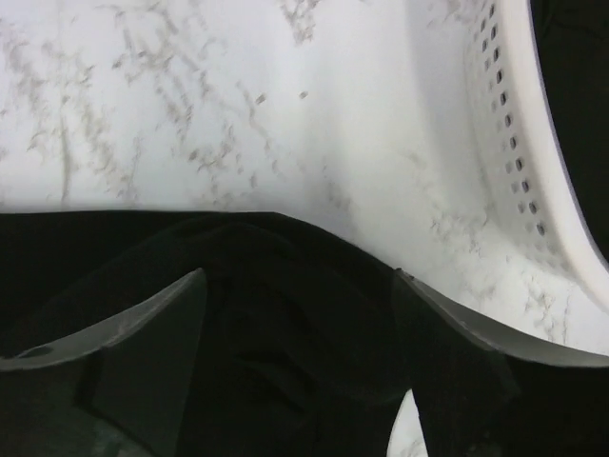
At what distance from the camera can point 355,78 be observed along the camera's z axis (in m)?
0.24

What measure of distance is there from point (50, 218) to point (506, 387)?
0.820 ft

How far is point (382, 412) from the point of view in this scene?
8.94 inches

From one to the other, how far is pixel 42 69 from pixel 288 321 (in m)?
0.22

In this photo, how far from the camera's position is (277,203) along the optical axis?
0.23 meters

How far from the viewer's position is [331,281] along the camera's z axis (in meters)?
0.22

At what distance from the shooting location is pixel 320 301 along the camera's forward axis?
0.730 feet

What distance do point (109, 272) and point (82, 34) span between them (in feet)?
0.49

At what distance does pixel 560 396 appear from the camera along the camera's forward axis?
0.169 ft

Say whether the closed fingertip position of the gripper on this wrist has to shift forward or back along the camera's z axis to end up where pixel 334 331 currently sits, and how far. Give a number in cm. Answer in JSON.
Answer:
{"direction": "forward", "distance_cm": 7.3}

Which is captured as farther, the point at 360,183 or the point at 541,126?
the point at 360,183

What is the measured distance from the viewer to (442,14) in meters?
0.24

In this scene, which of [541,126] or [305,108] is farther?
[305,108]

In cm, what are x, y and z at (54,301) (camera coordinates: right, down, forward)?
(-14.5, 4.2, 21.5)

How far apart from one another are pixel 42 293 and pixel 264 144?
0.16 metres

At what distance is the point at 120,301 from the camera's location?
0.21 meters

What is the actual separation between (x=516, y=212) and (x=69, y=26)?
29.6 centimetres

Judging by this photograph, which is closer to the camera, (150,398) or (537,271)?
(150,398)

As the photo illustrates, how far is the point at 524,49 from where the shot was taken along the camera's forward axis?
154mm

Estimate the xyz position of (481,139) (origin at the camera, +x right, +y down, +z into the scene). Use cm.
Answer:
(11.3, -5.7, 23.5)

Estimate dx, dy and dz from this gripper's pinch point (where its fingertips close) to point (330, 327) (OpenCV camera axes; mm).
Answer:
(19, 38, 73)

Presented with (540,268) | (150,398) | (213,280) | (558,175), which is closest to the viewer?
(150,398)

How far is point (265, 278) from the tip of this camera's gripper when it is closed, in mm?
77

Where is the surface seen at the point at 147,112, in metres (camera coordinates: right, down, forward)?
(-0.098, -0.073, 0.232)

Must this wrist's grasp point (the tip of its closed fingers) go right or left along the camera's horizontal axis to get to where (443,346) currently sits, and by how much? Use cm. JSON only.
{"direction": "right", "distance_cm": 3.8}

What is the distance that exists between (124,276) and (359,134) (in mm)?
167

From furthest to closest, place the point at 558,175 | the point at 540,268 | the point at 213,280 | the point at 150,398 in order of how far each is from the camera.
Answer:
the point at 540,268 > the point at 213,280 > the point at 558,175 > the point at 150,398
